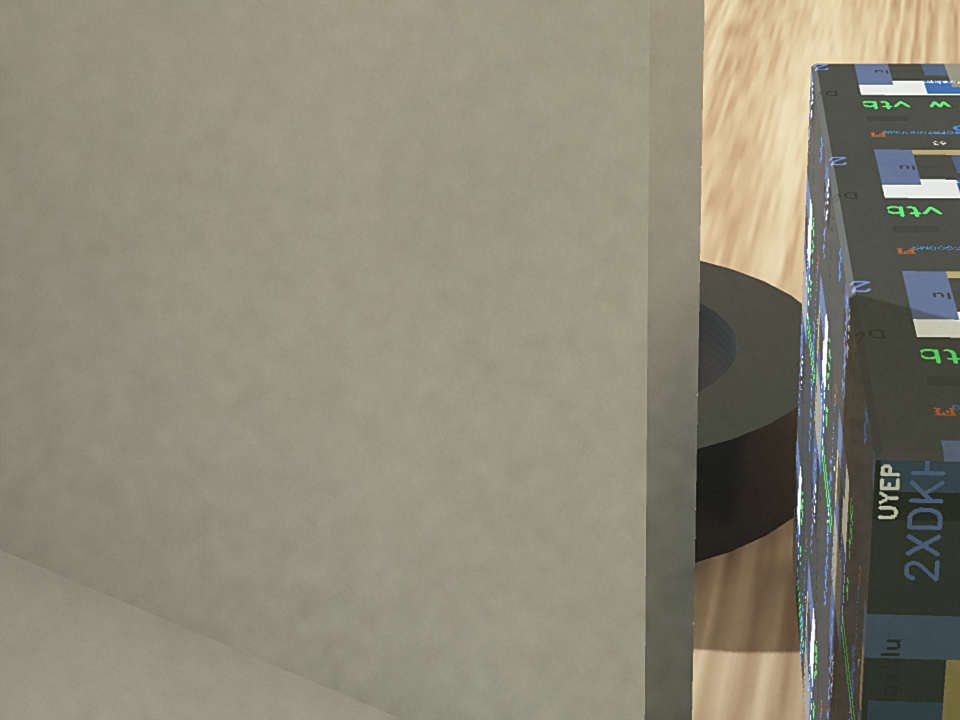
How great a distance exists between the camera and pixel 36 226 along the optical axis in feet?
1.17

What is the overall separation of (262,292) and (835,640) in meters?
0.10

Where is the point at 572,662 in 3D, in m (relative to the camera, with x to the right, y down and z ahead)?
(0.013, 0.044, 0.312)

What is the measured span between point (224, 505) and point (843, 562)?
0.374 ft

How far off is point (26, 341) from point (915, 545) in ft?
0.60

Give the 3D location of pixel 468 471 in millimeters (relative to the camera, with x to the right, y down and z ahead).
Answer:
(-2, 16, 313)

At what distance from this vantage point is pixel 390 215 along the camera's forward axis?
30.5 centimetres

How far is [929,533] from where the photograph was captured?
0.24 m

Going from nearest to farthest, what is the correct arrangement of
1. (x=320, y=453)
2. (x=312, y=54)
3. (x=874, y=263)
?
(x=874, y=263)
(x=312, y=54)
(x=320, y=453)

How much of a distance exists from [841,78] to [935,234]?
0.247 ft

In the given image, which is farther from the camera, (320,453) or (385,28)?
(320,453)

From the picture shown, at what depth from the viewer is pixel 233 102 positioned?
31.7cm

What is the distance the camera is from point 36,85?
0.34m

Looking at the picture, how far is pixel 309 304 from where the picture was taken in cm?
32.2

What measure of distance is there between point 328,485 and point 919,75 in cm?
12.2

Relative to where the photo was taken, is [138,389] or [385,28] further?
[138,389]

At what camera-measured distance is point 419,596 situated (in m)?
0.33

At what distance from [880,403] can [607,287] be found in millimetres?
52

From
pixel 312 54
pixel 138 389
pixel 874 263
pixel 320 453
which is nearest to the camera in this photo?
pixel 874 263

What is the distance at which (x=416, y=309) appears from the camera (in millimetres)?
308

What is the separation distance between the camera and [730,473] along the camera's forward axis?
0.41 metres

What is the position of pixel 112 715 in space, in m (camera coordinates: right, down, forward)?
(-0.058, 0.056, 0.343)
